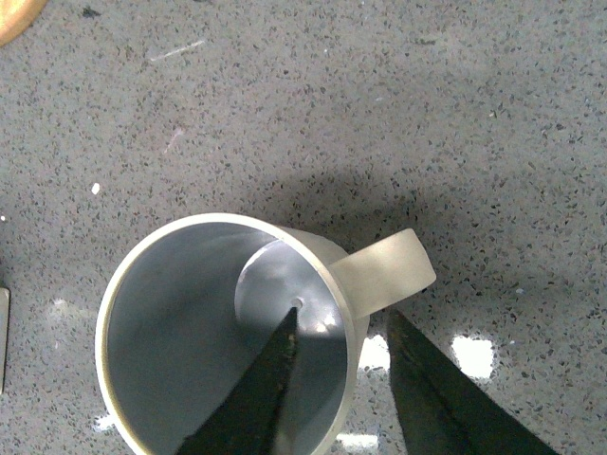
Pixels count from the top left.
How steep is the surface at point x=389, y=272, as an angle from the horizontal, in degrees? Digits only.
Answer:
3
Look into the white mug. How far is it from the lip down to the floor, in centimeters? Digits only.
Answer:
8.5
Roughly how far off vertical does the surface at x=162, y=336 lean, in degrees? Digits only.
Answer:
1
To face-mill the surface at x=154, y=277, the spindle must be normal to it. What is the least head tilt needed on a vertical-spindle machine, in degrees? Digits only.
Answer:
84
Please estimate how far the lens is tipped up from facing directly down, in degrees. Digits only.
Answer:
15
